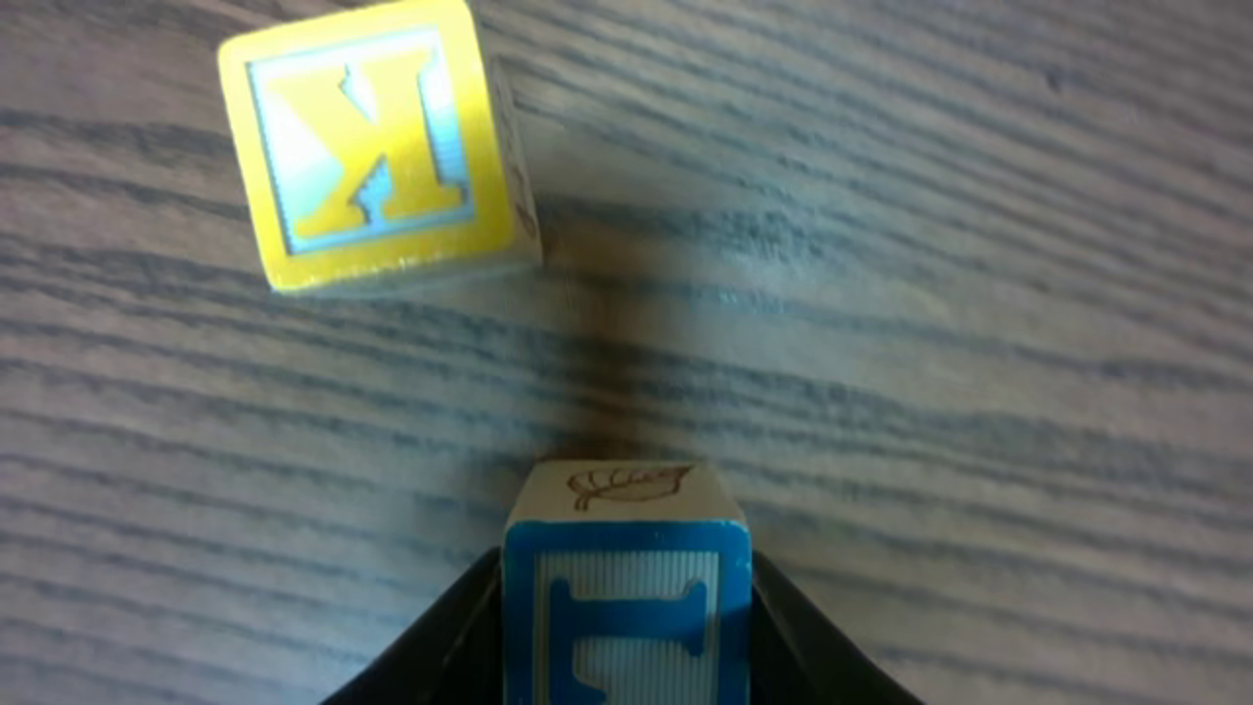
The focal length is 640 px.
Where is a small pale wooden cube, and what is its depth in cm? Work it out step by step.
Position in the image: (629, 545)
Endpoints: (504, 583), (750, 583)
Size in the image = 750 − 504 = 246 px
Actual size ≈ 3.0 cm
Depth = focal length × actual size ÷ size in the image = 640 × 3.0 ÷ 246 = 7.8 cm
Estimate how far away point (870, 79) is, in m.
0.102
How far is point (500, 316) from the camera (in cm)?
10.3
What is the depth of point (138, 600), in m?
0.105
